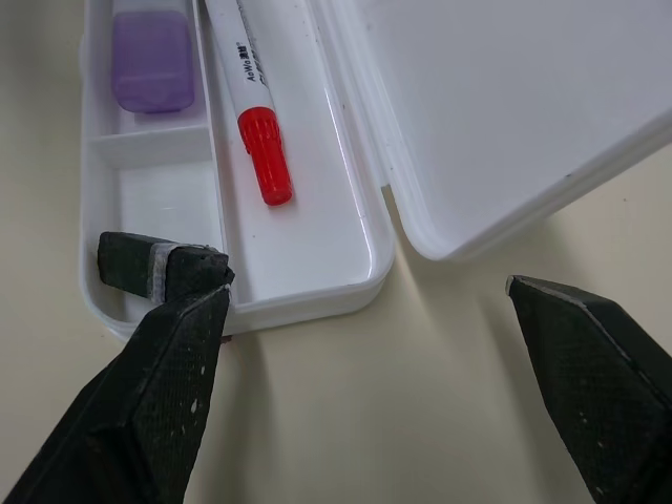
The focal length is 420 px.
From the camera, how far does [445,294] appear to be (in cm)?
13.5

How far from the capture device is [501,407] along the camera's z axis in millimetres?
123

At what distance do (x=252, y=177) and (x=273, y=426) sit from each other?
0.263 feet

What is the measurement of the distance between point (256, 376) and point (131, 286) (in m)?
0.042

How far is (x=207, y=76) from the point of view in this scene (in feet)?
0.497

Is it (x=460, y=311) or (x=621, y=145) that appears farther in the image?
(x=460, y=311)

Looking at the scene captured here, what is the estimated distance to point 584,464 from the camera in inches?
2.88

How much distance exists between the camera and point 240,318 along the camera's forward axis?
4.50 inches

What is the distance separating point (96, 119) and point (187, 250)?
0.067 meters

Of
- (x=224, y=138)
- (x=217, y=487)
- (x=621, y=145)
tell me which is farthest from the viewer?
(x=224, y=138)

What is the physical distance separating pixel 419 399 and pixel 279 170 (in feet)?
0.272

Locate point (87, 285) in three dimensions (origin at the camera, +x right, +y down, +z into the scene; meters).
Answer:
(-0.065, 0.009, 0.109)

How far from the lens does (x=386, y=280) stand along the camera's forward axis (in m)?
0.136

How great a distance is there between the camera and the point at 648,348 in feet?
0.211

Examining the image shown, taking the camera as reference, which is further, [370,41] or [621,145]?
[370,41]

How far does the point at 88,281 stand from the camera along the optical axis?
0.110 metres

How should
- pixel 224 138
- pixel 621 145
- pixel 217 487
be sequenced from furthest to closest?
pixel 224 138, pixel 217 487, pixel 621 145

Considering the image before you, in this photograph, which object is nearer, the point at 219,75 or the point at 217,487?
the point at 217,487

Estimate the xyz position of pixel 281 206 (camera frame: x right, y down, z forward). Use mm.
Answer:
(-17, -15, 141)

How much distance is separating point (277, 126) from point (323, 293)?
61 mm

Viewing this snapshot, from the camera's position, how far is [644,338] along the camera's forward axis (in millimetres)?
66

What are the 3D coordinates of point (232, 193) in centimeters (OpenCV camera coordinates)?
(-3.3, -1.9, 14.0)
